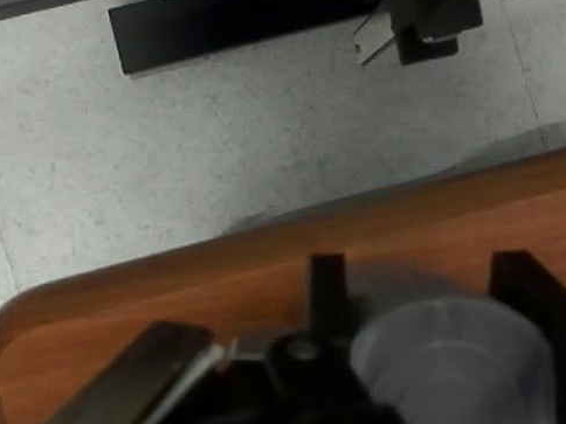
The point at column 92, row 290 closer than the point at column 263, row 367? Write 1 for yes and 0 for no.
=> 0
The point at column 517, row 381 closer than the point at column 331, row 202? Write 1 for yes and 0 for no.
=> 1
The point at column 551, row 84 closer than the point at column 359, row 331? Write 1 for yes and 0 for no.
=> 0
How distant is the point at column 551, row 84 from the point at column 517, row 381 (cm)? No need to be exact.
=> 86cm
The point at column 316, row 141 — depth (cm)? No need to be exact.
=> 93cm
